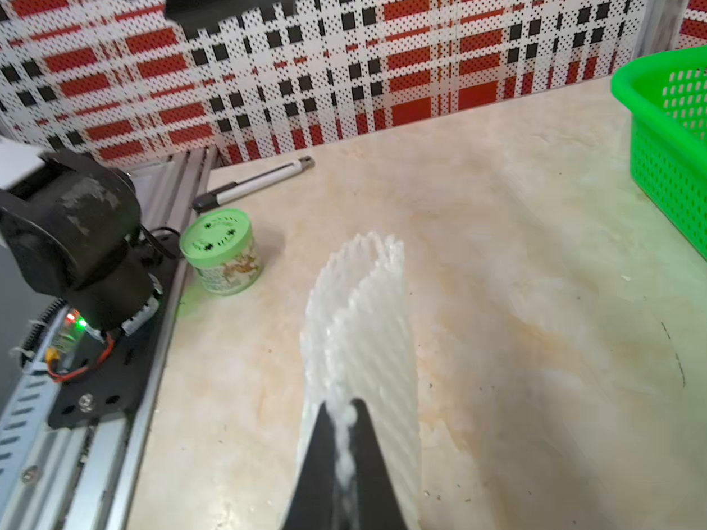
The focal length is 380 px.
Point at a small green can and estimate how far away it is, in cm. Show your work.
Pixel: (218, 246)
Endpoints: (208, 213), (234, 293)
Apparent size = sqrt((234 - 208)^2 + (293 - 213)^2) = 84 px
Actual size ≈ 7.9 cm
Distance from the camera = focal length * actual size / apparent size = 380 * 7.9 / 84 = 35.7 cm
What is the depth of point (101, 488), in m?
0.26
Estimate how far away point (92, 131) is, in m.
0.59
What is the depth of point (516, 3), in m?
0.56
